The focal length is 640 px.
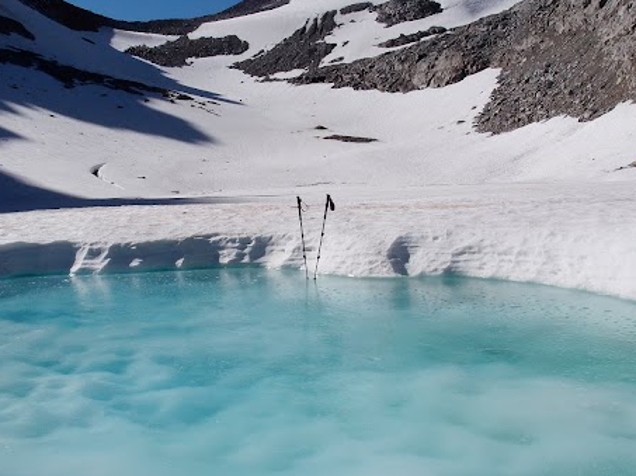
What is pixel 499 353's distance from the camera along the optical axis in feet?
26.7

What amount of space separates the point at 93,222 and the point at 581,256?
35.1 feet

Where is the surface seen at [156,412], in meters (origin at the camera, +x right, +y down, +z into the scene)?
(-1.70, 1.83, 6.57)

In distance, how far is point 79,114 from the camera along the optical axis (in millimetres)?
43556

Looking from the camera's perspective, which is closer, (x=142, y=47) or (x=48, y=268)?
(x=48, y=268)

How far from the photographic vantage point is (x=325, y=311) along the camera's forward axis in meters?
10.3

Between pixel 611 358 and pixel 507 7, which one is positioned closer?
pixel 611 358

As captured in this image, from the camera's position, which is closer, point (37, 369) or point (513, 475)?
point (513, 475)

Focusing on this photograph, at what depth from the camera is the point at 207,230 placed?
1407 centimetres

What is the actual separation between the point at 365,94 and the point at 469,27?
1005cm

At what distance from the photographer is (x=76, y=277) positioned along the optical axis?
12.9 metres

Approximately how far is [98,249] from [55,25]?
2370 inches

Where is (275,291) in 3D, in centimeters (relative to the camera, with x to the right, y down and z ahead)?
(-77, 98, 1162)

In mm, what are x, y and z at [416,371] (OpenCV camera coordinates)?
(1158, 1582, 7612)

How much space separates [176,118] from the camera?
46.5m

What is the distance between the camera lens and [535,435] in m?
5.92

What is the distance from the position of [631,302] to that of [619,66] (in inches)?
1070

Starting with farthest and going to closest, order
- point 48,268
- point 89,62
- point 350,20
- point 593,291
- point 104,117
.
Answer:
point 350,20 → point 89,62 → point 104,117 → point 48,268 → point 593,291

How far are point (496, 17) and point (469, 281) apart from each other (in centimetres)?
4587

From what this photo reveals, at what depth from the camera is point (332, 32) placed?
221 feet

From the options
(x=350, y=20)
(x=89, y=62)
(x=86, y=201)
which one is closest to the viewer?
(x=86, y=201)

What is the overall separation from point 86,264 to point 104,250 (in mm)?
482

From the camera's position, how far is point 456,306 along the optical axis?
33.4 feet
